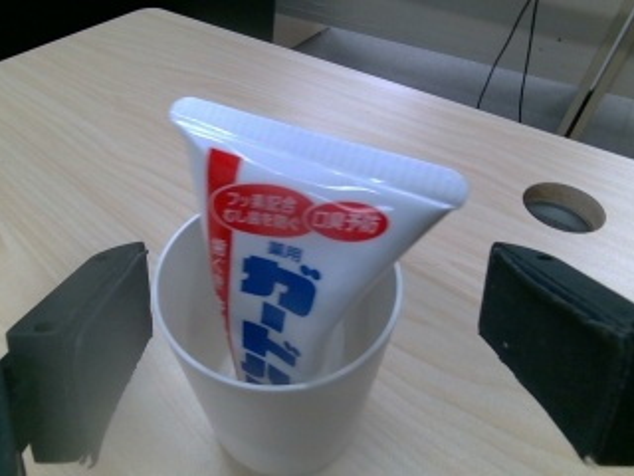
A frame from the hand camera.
Q1. Point to a white cup.
A1. (278, 395)

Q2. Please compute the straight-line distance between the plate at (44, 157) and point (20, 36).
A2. No plate in view.

